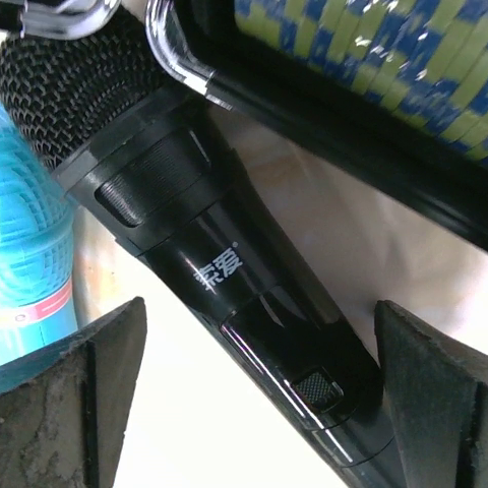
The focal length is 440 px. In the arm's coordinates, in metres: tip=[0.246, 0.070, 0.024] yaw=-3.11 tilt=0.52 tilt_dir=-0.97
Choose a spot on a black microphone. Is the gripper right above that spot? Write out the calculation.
Black microphone: at (218, 266)
Spot straight below the gripper: (260, 307)
Offset right in the picture ≈ -0.001 m
Offset up in the picture ≈ 0.030 m
Picture right, in the arm's axes = (cos(yaw), sin(yaw)) = (cos(-3.11), sin(-3.11)) = (-1.000, -0.032)
Picture up, in the arm's axes = (-sin(yaw), cos(yaw)) = (0.032, -1.000)
Move = offset right × picture right + offset up × picture up = -0.001 × (-1.000, -0.032) + 0.030 × (0.032, -1.000) = (0.002, -0.030) m
New position = tip + move = (0.246, 0.070) + (0.002, -0.030) = (0.248, 0.040) m
Distance to move = √(0.002² + (-0.030)²) = 0.030 m
Lined up (within 0.02 m)? 0.030 ≥ 0.02, so no
